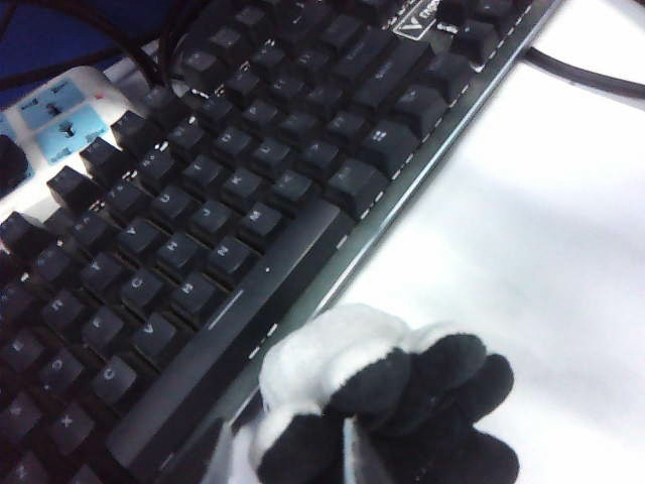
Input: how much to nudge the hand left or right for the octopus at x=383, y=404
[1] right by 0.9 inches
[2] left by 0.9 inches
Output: [1] right by 0.9 inches
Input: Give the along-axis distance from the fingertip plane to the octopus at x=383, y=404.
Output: 0.6 inches
